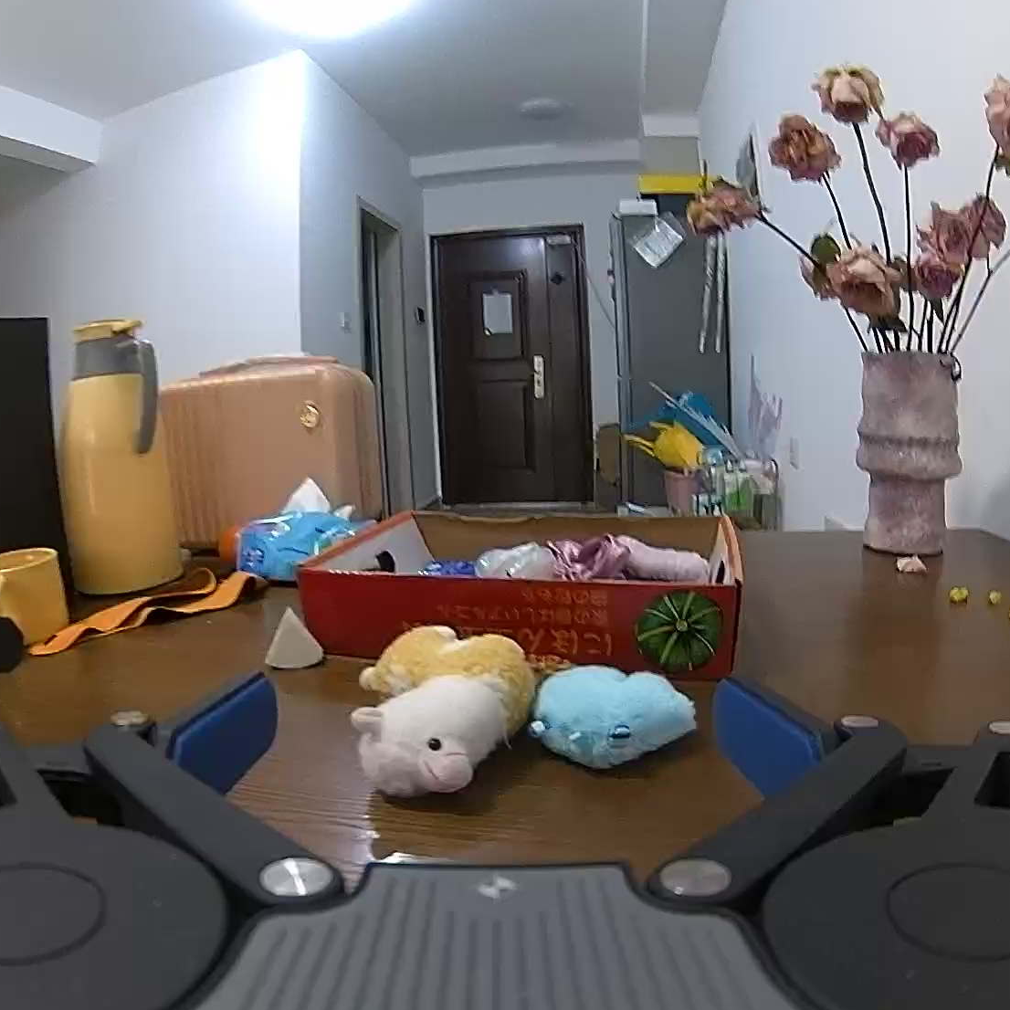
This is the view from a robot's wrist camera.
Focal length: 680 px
The arm sets a ruler down so it separates the flower vase at (910, 393) from the blue plush at (601, 719). Which side of the ruler is the flower vase at (910, 393) on in the image, left or right? Right.
If this photo were mirrored left-to-right, would the flower vase at (910, 393) then appear to the left of the blue plush at (601, 719)? Yes.
If pixels are streamed from the bottom row upward, does the flower vase at (910, 393) arrive after the blue plush at (601, 719)? Yes.
Sorting objects by depth in ascending order, with depth measured from the camera, which comes last, the blue plush at (601, 719) or the flower vase at (910, 393)? The flower vase.
Considering only the blue plush at (601, 719) and the flower vase at (910, 393), is the flower vase at (910, 393) in the foreground or the background? The background.
